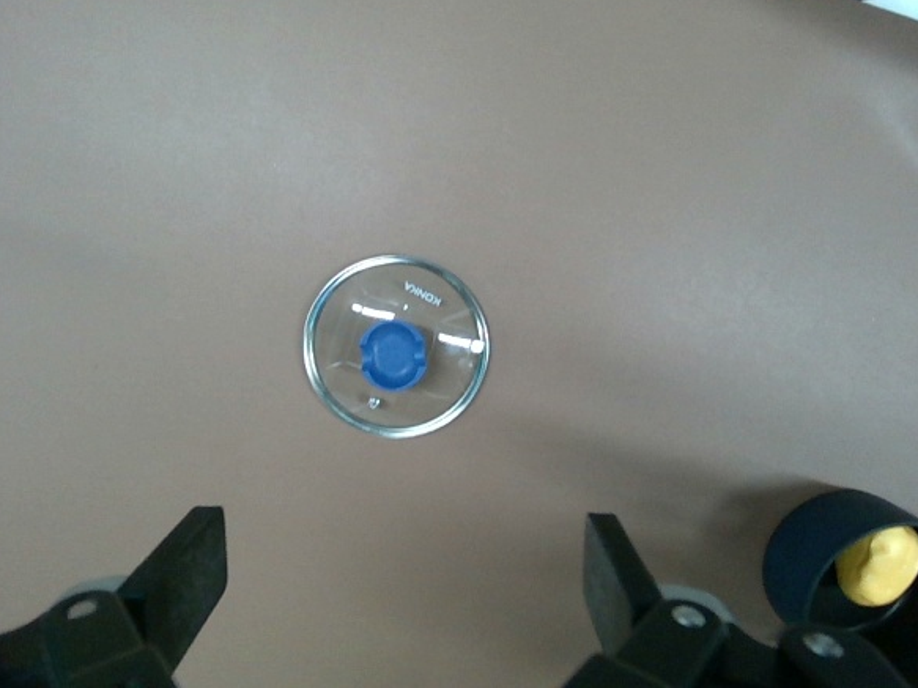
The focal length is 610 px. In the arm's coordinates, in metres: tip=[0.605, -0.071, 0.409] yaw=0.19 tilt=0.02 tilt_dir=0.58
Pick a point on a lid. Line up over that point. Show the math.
Lid: pixel (399, 347)
Where the gripper would land: (424, 356)
Gap right in the picture ≈ -0.022 m
Gap up in the picture ≈ 0.009 m
Picture right, in the arm's axes = (cos(yaw), sin(yaw)) = (cos(0.19), sin(0.19)) = (0.982, 0.189)
Picture up, in the arm's axes = (-sin(yaw), cos(yaw)) = (-0.189, 0.982)
Move = gap right · picture right + gap up · picture up = -0.022 · (0.982, 0.189) + 0.009 · (-0.189, 0.982) = (-0.023, 0.005) m
Goal = tip + move = (0.605, -0.071) + (-0.023, 0.005) = (0.582, -0.066) m
Distance to move = √((-0.023)² + 0.005²) = 0.024 m
Lined up before the move (within 0.02 m)? 0.024 ≥ 0.02, so no
